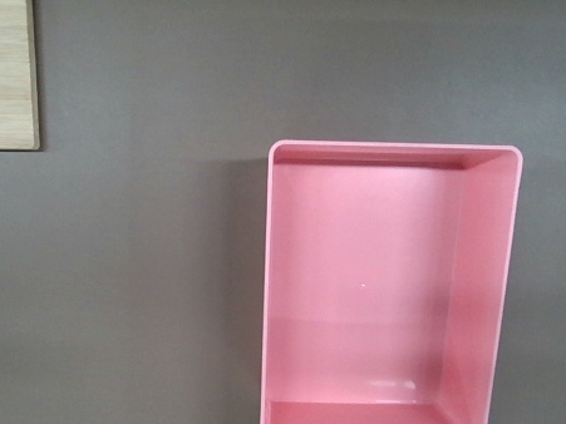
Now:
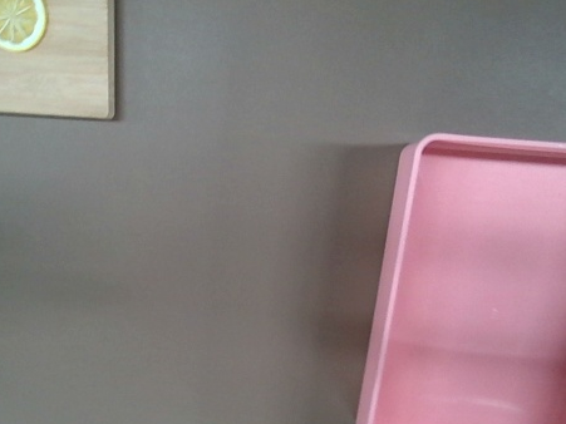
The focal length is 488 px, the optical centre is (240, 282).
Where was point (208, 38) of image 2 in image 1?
[113, 82]
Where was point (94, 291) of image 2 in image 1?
[28, 298]
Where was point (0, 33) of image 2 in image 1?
out of view
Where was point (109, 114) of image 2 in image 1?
[35, 146]
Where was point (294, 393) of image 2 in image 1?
[209, 374]
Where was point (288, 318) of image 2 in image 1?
[197, 307]
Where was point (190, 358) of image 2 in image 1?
[116, 351]
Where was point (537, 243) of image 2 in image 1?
[386, 228]
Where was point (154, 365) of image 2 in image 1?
[85, 361]
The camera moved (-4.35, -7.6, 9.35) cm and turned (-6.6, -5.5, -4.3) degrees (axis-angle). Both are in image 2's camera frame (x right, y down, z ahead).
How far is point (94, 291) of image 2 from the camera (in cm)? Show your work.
In image 1: (28, 298)
Lens distortion: small
Corrected for the turn = (28, 298) rotated by (6.6, 5.5, 4.3) degrees = (82, 228)
Disparity in y = 228 - 291 = -63 px
Pixels from centre = 228 - 282 = -54 px
Depth = (focal length * move down - pixels from centre * move ahead) / disparity = (488 * (-7.6) - (-54) * 9.35) / (-63) = (-3708.8 - (-504.9)) / (-63) = -3203.9 / (-63) = 50.9 cm
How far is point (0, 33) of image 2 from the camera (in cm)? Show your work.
In image 1: out of view, so can't triangulate
Depth ≈ 43.3 cm
